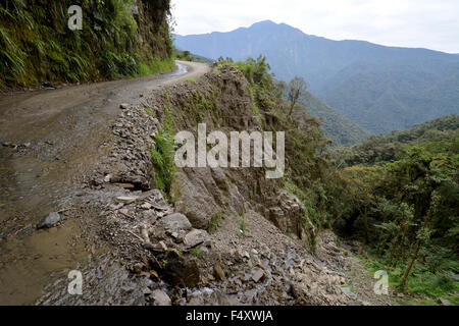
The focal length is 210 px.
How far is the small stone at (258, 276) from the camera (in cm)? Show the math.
Edges: (251, 275), (266, 275)
Actual size ≈ 26.0 cm
Size in the image = 266 - 251 = 15 px
Distance = focal length · actual size / size in the image = 210 · 26.0 / 15 = 364.0 cm
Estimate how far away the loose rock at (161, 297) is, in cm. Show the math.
Edges: (149, 297), (169, 297)
Actual size ≈ 20.2 cm
Size in the image = 169 - 149 = 20 px
Distance = focal length · actual size / size in the image = 210 · 20.2 / 20 = 212.1 cm
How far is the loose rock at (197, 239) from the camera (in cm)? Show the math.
Edges: (183, 243), (207, 232)
Actual size ≈ 37.2 cm
Size in the image = √((207 - 183)² + (243 - 232)²) = 26 px
Distance = focal length · actual size / size in the image = 210 · 37.2 / 26 = 300.5 cm
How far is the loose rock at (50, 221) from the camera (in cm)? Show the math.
Edges: (38, 229), (58, 212)
Actual size ≈ 33.3 cm
Size in the image = √((58 - 38)² + (229 - 212)²) = 26 px
Distance = focal length · actual size / size in the image = 210 · 33.3 / 26 = 269.0 cm
